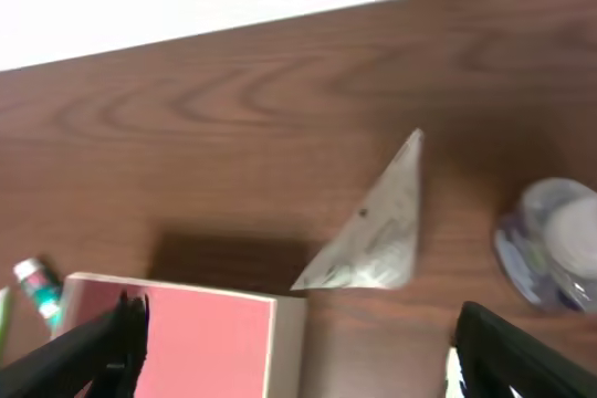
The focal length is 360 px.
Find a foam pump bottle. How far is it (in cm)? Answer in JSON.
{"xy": [575, 242], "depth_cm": 18.0}
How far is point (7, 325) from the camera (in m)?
0.42
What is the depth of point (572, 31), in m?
0.34
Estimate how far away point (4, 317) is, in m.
0.42
